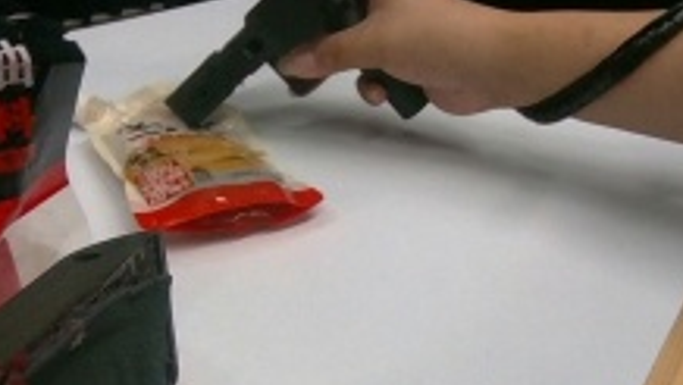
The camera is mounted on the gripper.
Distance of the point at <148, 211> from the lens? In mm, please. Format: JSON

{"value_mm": 333}

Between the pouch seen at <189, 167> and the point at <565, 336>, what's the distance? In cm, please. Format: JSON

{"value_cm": 20.0}

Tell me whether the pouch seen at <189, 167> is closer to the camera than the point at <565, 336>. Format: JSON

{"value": false}

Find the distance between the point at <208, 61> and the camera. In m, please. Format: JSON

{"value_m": 0.397}

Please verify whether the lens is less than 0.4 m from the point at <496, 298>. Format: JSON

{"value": true}

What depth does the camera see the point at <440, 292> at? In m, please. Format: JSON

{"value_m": 0.306}

